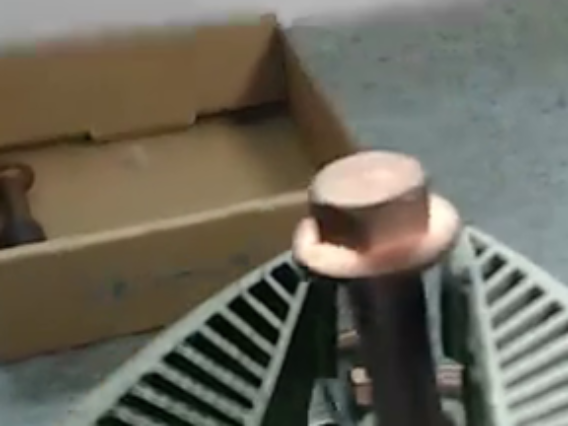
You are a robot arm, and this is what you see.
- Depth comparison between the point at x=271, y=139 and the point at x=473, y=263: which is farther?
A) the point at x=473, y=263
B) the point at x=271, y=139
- B
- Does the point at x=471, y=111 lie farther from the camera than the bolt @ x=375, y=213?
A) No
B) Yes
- B
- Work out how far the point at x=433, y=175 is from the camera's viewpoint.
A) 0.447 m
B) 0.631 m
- A
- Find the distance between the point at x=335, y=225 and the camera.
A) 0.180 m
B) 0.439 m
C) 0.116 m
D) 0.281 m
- C
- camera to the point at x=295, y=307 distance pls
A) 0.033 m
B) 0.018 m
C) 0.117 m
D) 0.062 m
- C
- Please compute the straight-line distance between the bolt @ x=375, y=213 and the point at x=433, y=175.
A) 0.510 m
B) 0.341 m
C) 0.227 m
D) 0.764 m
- B
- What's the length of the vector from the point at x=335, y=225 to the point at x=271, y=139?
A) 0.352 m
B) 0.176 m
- A
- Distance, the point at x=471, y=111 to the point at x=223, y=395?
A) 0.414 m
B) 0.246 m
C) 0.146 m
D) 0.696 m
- A
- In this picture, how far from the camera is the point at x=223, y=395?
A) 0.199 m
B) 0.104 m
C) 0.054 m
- B
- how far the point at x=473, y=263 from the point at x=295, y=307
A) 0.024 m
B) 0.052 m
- A
